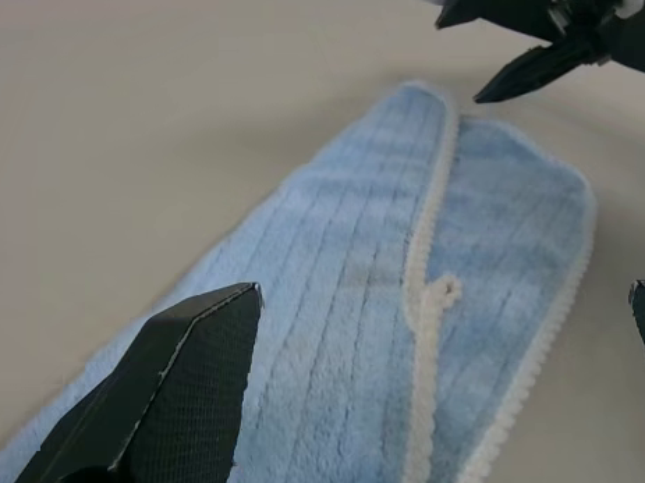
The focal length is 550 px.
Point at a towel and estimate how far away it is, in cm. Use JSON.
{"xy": [417, 258], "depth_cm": 23.7}
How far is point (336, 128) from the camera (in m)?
0.344
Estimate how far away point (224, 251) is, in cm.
22.2
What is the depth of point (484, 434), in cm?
17.6
